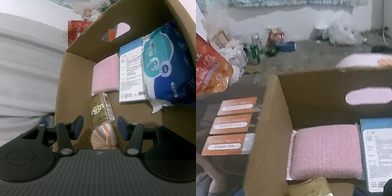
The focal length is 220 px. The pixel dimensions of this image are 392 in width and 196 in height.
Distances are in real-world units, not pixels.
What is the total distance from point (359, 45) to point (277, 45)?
2.011 ft

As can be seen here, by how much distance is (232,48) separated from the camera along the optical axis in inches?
61.14

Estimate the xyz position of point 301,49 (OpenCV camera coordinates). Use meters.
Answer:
(0.054, -0.370, 1.660)

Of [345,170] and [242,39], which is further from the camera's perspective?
[242,39]

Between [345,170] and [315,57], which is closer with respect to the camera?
[345,170]

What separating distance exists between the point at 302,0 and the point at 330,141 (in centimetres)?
148.4

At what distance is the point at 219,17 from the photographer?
5.145 feet

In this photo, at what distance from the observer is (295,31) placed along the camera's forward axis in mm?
1721

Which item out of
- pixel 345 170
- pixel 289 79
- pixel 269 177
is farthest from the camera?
pixel 289 79

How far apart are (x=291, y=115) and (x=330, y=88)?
79 millimetres

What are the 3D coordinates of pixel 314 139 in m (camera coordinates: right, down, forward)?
(0.030, 0.061, 0.321)

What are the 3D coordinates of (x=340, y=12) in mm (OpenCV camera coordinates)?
(353, -679, 1653)

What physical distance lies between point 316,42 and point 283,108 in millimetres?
1464

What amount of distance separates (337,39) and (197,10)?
1.052 metres

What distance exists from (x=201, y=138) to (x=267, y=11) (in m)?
1.344

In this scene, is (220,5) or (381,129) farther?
(220,5)

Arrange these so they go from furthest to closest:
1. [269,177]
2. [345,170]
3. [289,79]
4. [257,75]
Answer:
[257,75], [289,79], [345,170], [269,177]

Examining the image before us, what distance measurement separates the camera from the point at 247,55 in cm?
162.5

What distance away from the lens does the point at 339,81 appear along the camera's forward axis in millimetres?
325

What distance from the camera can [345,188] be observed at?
11.00 inches

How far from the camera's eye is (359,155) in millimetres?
287

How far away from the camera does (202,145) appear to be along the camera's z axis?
0.467 metres

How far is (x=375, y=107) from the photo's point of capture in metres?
0.338
